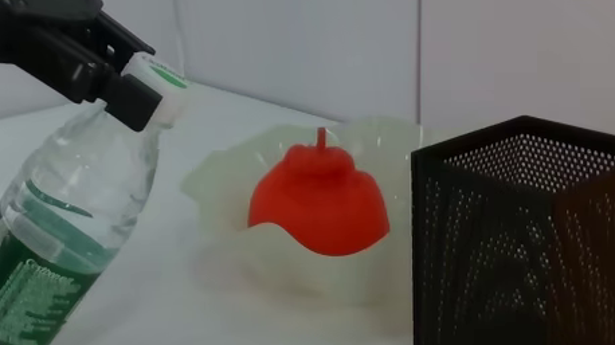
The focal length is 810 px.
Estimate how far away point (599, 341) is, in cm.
34.1
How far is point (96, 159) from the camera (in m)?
0.375
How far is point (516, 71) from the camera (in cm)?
60.2
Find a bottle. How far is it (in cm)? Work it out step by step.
Pixel: (69, 210)
Endpoints: (10, 184), (115, 254)
Size in pixels = √((115 − 10)² + (254 − 184)²) = 126 px
True size ≈ 5.9 cm
Depth = focal length × true size ÷ size in pixels = 810 × 5.9 ÷ 126 = 37.9 cm
